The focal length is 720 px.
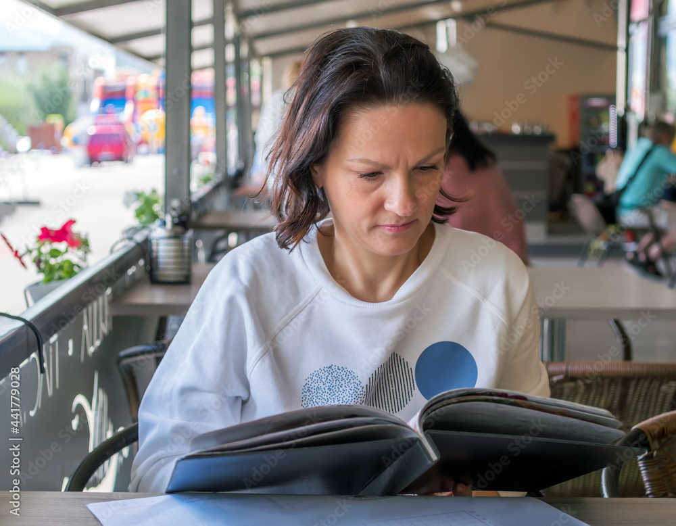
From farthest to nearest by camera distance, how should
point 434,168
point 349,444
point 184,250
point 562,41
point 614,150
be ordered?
point 562,41 → point 614,150 → point 184,250 → point 434,168 → point 349,444

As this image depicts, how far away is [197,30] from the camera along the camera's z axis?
5.50 m

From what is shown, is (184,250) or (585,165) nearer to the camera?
(184,250)

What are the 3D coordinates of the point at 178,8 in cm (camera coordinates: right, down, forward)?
(-76, -121, 342)

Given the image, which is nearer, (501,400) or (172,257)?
(501,400)

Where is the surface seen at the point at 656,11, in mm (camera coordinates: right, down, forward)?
(4094, -3226, 9250)

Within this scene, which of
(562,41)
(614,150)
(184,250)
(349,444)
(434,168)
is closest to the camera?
(349,444)

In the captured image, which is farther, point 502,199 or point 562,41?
point 562,41

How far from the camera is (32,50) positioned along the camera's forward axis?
5.87 ft

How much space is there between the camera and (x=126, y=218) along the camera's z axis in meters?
3.12

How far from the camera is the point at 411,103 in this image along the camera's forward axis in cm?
112

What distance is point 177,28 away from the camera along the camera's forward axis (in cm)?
345

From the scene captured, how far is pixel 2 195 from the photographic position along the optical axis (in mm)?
1643

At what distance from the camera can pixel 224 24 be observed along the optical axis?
18.6 feet

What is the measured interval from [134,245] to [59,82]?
0.75 m

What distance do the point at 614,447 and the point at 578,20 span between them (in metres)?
12.5

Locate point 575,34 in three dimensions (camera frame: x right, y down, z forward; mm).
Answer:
(3967, -3809, 12023)

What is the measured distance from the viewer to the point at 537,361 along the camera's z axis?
1.26 meters

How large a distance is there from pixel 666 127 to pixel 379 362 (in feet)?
20.4

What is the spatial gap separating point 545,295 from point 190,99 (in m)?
2.07

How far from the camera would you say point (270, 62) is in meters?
12.8

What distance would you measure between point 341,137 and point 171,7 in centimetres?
262

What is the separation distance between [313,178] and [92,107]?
1434 mm
